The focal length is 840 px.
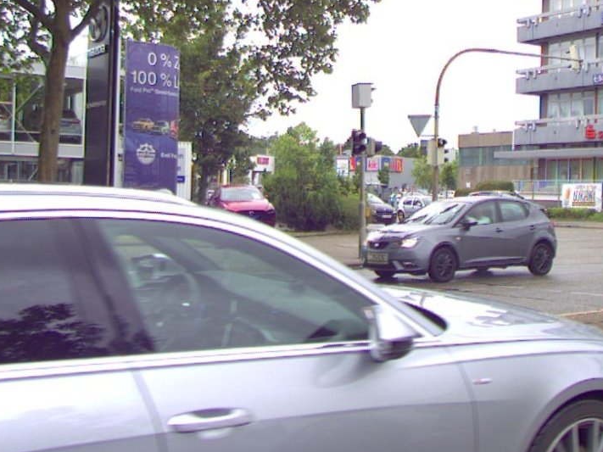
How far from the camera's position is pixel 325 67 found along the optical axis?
1869 cm

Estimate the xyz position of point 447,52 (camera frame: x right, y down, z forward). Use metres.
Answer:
(4.81, -5.55, 27.64)

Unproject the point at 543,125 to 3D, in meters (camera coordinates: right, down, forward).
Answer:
(18.07, -7.36, 63.25)

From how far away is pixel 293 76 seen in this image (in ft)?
58.8

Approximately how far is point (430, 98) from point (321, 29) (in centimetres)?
1054

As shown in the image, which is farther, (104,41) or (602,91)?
(602,91)

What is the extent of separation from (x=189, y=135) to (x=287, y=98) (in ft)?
73.5

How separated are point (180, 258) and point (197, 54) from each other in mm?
37074

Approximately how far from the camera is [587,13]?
2348 inches

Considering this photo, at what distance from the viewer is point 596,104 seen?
194ft

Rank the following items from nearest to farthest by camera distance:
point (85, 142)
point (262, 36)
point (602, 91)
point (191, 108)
point (262, 36)
point (85, 142)
point (191, 108)
point (602, 91)

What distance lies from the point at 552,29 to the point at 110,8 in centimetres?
5042

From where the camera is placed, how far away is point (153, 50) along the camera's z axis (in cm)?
3092

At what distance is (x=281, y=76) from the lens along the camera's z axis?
17446 millimetres

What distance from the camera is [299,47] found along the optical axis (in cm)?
1787

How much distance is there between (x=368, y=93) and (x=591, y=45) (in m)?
47.0

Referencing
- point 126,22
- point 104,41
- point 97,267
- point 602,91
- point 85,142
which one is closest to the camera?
point 97,267

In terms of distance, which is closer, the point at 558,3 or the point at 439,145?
the point at 439,145

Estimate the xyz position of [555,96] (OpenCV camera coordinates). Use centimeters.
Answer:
(1936, -953, 6411)

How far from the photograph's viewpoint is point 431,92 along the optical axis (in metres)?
27.5

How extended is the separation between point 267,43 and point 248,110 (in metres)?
25.4

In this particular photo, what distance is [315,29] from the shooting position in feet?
51.0

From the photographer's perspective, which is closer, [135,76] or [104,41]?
[104,41]
